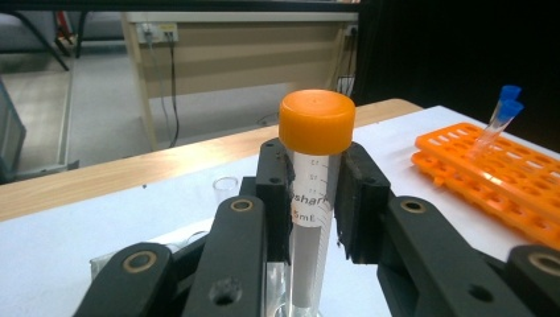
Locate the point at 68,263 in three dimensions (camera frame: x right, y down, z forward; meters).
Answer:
(-0.181, 0.090, 0.243)

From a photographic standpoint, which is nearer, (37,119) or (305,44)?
(305,44)

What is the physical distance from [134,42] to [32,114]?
1.273 metres

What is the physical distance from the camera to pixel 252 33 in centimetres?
150.7

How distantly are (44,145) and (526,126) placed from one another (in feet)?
7.491

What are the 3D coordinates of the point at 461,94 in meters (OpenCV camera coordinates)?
(0.735, -0.259, 1.152)

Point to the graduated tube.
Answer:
(311, 218)

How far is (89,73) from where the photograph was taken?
275.0 centimetres

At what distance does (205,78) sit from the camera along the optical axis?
1512mm

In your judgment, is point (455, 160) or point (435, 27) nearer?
point (455, 160)

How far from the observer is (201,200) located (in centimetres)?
32.1

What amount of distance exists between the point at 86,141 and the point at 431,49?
189.3 cm

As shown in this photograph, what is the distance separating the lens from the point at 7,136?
52.43 inches

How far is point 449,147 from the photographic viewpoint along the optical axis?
14.45 inches

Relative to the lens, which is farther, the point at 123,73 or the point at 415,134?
the point at 123,73

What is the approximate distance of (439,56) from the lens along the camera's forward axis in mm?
1204

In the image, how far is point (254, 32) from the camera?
4.941 feet

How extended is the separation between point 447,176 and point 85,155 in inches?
69.64
